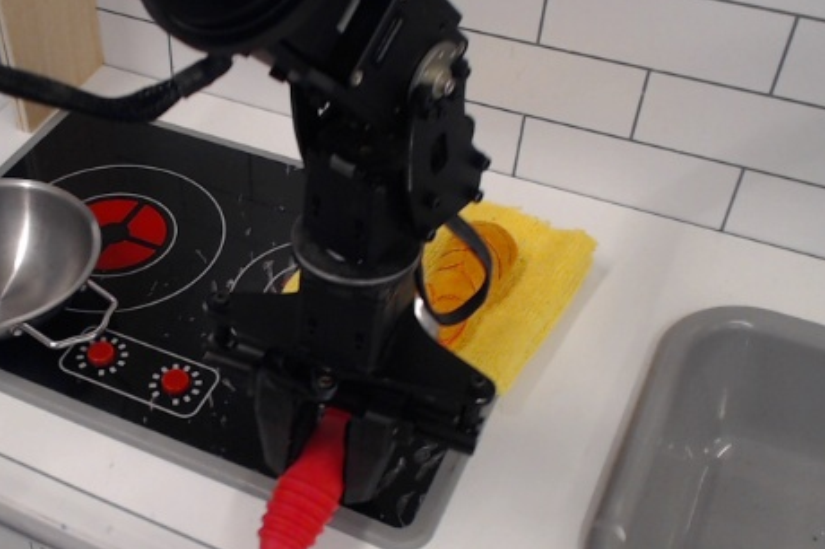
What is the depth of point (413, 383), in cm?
35.2
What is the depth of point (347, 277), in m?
0.321
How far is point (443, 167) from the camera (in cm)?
30.4
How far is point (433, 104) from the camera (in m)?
0.278
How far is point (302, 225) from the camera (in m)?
0.337
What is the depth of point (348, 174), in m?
0.304
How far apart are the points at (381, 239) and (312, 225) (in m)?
0.024
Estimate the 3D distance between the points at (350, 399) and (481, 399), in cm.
4.8
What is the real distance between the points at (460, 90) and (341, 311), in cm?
8.4
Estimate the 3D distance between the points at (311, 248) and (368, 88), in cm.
7.8
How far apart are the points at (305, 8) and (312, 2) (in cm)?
0.2
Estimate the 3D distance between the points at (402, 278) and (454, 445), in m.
0.073
